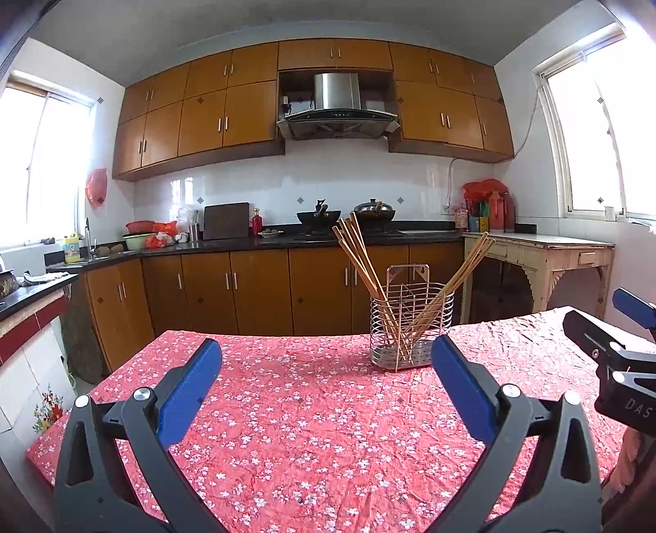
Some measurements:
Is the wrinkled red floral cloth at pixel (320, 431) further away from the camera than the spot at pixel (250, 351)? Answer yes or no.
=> No
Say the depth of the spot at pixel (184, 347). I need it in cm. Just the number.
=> 45.9
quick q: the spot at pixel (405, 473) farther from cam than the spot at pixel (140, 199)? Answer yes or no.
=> No
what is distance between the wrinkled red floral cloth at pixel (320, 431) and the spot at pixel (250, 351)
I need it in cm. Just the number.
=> 25.6
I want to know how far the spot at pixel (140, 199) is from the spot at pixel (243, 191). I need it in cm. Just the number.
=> 117.8
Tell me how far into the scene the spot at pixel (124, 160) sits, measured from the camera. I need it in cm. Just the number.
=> 156.5
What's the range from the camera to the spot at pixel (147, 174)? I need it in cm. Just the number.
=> 181.1
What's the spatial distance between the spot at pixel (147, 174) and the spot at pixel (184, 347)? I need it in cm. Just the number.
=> 218.9
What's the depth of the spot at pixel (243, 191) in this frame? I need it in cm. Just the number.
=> 202.0
